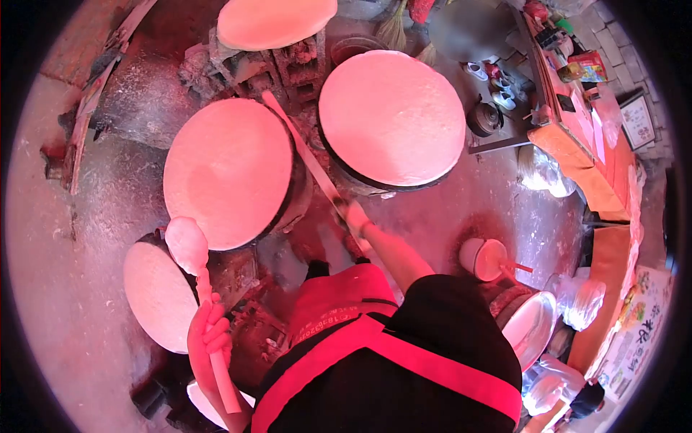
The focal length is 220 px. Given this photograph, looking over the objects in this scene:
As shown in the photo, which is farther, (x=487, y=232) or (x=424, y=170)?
(x=487, y=232)

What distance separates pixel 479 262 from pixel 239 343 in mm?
1367

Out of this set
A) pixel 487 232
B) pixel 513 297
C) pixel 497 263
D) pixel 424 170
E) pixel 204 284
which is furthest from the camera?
pixel 487 232

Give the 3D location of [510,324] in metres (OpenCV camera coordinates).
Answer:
(0.767, 0.479, 0.703)

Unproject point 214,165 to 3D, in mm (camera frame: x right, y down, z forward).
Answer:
(-305, -127, 451)

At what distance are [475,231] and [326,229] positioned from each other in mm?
1064

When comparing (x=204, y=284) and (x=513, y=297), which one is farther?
(x=513, y=297)

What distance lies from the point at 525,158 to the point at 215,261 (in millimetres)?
2064

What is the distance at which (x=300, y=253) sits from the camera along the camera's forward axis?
126.9 centimetres

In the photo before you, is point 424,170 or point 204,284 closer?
point 204,284

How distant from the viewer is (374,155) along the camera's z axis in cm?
48.3

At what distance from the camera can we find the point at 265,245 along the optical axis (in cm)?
128.0

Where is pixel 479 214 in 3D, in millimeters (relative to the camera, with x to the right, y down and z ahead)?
(991, -28, 1383)

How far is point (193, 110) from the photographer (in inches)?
26.10

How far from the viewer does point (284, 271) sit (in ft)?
4.208

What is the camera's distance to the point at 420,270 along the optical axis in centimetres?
36.9

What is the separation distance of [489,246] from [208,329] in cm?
139.9

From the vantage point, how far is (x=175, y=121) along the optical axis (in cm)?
60.4

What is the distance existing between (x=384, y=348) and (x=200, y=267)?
0.304m

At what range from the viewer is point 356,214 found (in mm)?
576

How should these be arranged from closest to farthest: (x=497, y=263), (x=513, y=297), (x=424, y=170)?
(x=424, y=170) → (x=513, y=297) → (x=497, y=263)

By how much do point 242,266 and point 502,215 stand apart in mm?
1755

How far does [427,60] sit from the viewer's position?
1.208 meters
